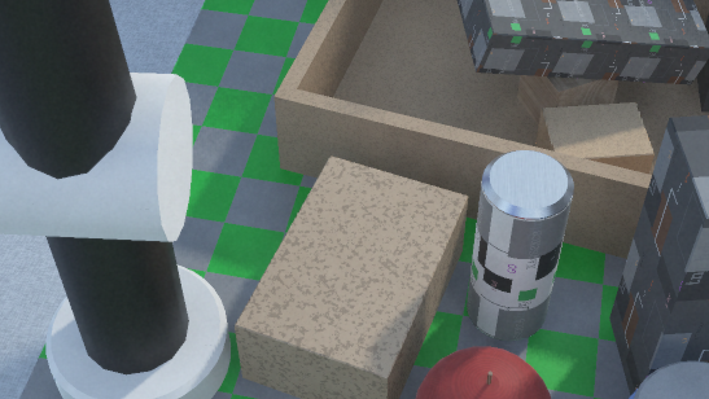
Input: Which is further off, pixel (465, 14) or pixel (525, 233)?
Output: Pixel (465, 14).
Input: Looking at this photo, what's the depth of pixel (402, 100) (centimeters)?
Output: About 86.7 centimeters.
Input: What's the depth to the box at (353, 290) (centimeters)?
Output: About 67.6 centimeters.
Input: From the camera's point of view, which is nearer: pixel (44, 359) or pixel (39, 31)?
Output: Pixel (39, 31).
